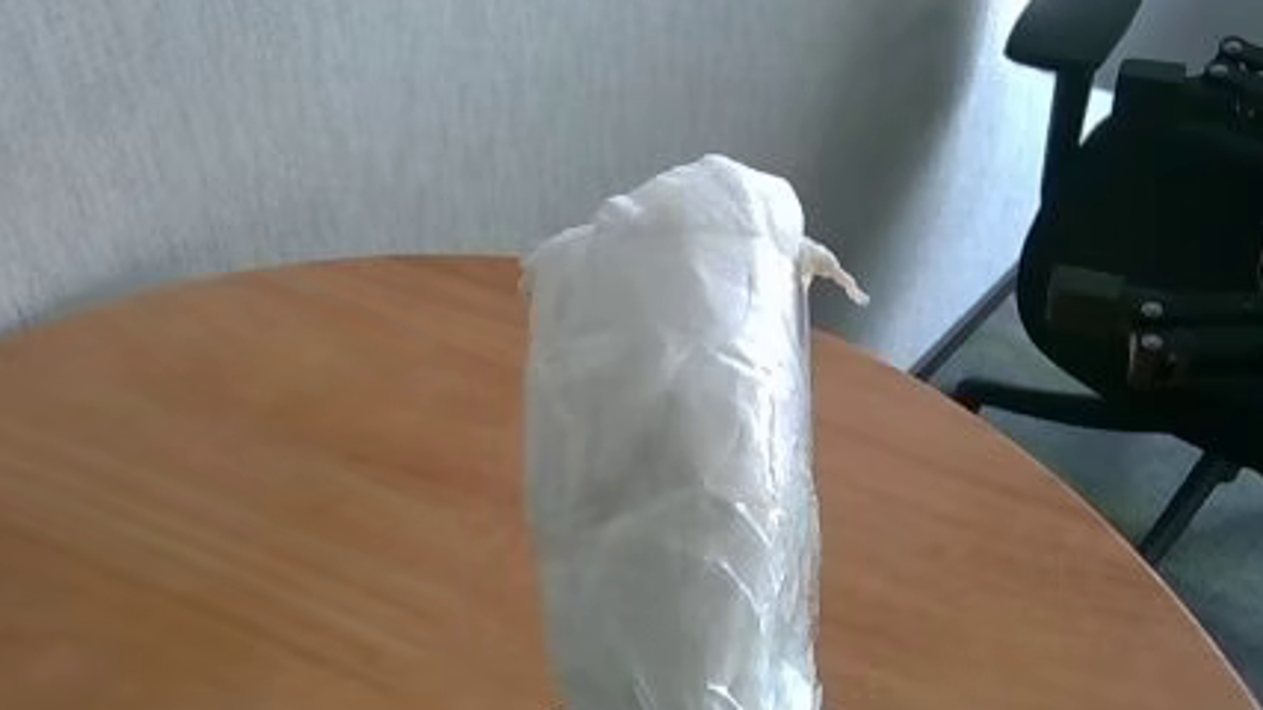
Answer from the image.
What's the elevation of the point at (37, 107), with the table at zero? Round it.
8 cm
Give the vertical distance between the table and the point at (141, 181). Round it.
3 cm
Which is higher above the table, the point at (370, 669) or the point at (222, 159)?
The point at (222, 159)
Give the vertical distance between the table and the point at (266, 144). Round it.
2 cm
